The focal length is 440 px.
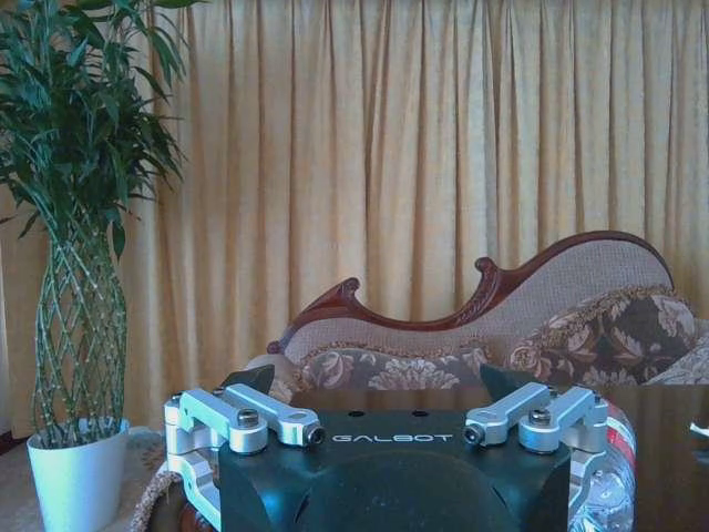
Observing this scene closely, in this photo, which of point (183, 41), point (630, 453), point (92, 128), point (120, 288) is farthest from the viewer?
point (183, 41)

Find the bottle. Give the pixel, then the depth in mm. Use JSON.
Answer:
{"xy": [615, 464], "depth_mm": 304}

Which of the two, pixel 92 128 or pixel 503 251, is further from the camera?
pixel 503 251

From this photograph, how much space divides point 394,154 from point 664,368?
1.53m

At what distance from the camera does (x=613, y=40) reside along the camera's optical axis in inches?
92.33

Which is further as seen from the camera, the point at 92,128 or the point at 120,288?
the point at 120,288

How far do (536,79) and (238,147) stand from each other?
1.63m

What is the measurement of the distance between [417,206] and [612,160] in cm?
110.9

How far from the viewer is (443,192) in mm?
2313

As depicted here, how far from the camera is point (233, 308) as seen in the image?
7.650 ft

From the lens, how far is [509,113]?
234.5 centimetres

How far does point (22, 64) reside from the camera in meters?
1.43

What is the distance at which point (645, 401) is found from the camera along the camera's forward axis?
22.02 inches

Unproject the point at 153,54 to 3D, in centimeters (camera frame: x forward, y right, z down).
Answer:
(223.0, -104.5, -111.8)

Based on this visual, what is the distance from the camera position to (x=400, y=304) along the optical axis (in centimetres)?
234.5

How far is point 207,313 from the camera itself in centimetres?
230.1

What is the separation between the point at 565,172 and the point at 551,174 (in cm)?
7.6

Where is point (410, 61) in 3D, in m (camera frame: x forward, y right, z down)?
(2.296, 0.286, -1.112)
